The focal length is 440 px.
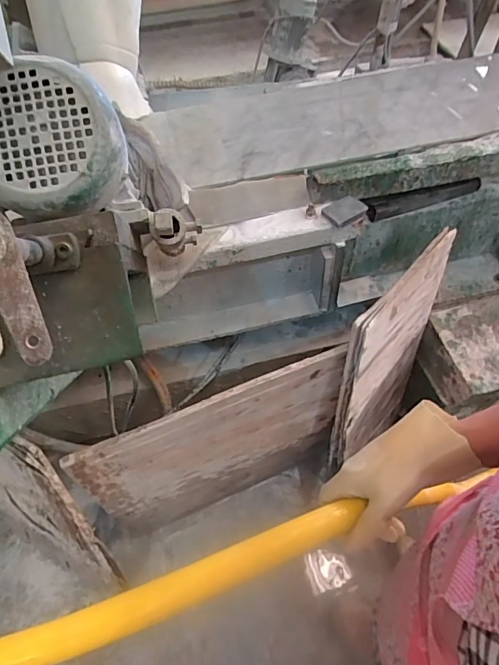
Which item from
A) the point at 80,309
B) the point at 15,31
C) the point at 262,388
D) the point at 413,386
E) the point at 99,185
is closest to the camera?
the point at 80,309

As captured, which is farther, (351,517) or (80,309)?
(351,517)

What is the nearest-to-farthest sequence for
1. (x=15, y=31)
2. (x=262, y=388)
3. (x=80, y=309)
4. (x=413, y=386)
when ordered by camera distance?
(x=80, y=309)
(x=262, y=388)
(x=15, y=31)
(x=413, y=386)

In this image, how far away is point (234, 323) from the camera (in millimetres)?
1083

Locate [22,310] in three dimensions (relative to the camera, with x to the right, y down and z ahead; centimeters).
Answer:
(-13.5, -1.3, 25.6)

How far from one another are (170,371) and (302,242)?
52.6 cm

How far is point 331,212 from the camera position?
861 millimetres

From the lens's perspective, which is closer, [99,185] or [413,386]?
[99,185]

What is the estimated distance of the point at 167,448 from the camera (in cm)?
82.2

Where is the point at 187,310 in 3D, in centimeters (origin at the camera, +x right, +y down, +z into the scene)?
(-15.3, -5.4, 107.5)

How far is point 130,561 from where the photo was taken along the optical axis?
1165 mm

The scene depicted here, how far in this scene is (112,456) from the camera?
74.3cm

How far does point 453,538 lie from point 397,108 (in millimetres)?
876

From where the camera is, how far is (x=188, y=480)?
3.346 feet

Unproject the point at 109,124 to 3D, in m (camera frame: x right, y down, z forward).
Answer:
(-0.134, -0.199, 0.405)

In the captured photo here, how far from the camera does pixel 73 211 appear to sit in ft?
1.390

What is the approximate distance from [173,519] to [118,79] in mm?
1081

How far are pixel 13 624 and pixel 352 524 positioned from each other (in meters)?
1.062

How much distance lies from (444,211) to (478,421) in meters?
0.752

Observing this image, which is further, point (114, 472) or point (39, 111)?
point (114, 472)

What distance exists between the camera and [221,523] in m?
1.210

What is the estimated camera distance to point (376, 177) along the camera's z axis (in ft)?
2.841

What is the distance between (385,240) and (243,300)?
1.222ft
